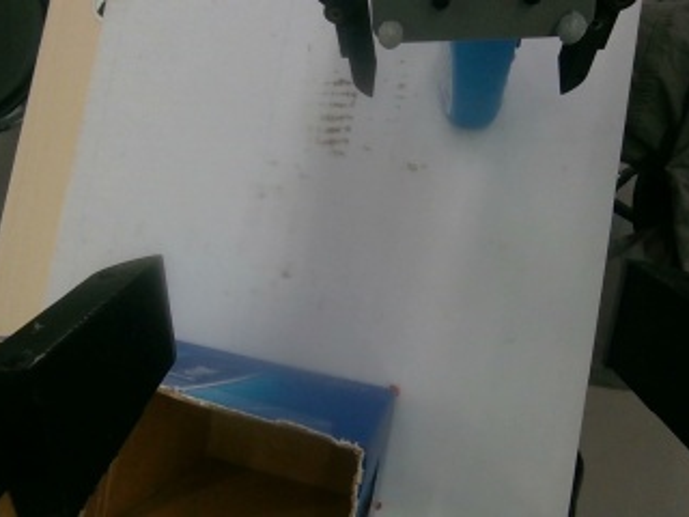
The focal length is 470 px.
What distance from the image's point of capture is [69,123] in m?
0.477

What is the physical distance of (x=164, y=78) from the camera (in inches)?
17.93

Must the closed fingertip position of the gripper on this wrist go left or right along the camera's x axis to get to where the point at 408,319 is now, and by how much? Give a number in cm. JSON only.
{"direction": "right", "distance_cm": 4.4}

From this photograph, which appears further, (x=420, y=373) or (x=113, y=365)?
(x=420, y=373)

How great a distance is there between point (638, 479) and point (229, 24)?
42.23 inches

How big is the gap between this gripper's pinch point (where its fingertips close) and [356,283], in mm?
288

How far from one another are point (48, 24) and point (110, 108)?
14.0 centimetres

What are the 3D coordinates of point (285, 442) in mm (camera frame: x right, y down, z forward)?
(-51, 158, 397)

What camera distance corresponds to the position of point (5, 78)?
0.813 meters

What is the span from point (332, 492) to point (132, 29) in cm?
48.2

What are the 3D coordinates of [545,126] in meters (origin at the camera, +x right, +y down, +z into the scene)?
(0.166, -0.109, 0.385)

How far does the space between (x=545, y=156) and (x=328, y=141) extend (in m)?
0.184

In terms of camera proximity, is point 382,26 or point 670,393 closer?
point 670,393

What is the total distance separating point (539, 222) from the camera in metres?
0.378

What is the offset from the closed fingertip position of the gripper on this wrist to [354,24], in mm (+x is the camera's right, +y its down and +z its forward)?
(-5, -105, 82)

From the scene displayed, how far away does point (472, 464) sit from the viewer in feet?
1.210

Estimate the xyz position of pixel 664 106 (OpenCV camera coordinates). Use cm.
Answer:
(33.3, -15.8, 48.5)

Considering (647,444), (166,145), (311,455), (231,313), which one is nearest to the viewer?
(311,455)

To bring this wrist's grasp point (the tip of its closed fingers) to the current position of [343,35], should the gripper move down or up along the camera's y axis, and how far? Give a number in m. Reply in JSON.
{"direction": "up", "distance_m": 0.102}

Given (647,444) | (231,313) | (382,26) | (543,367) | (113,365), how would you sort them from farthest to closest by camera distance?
(647,444)
(231,313)
(543,367)
(382,26)
(113,365)

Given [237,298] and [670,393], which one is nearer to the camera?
[670,393]

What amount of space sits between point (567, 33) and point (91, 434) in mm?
201

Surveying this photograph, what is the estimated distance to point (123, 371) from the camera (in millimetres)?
79

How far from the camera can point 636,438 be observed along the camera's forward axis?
933 mm

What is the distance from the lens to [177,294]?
430 mm

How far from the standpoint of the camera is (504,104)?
392 mm

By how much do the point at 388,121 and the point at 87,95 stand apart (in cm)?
31.2
